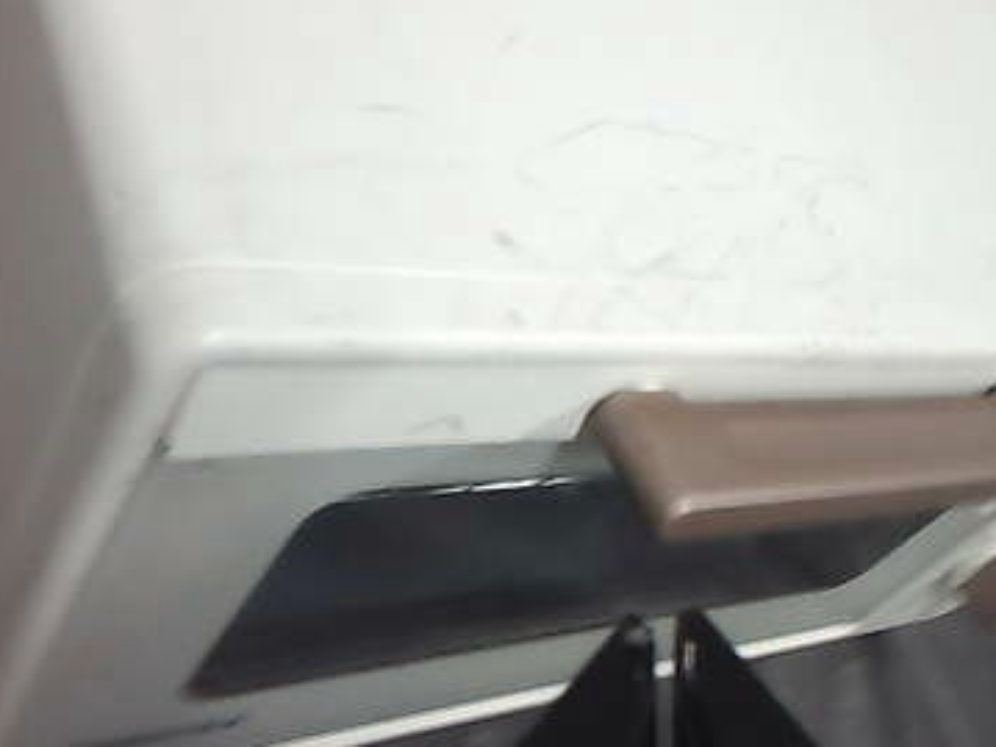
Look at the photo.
lateral/vertical alignment correction for the oven seen at (478, 101)
I need it in inches. -> 1.4 inches left, 1.3 inches up
How far does the oven seen at (478, 101) lie from the point of view of this shot in inches? -> 9.1 inches
Say whether the beige handle seen at (830, 459) is less than 2 inches from the pincer tips. (yes/no) -> no
